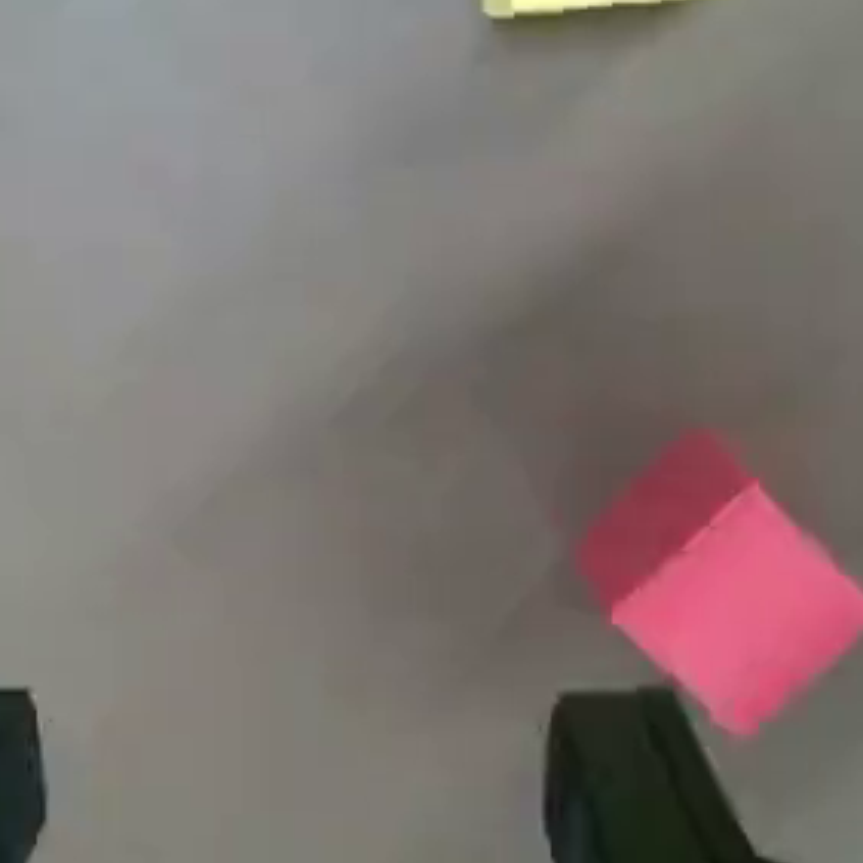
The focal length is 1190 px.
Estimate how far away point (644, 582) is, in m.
0.349
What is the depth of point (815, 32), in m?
0.373
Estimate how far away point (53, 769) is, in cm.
42.4
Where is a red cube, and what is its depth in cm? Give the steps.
Position in the image: (729, 586)
Edges: (625, 492), (811, 678)
Apparent size = √((811 - 625)² + (678 - 492)²) = 263 px
True size ≈ 8.1 cm
Depth = focal length × true size / apparent size = 1190 × 8.1 / 263 = 36.7 cm
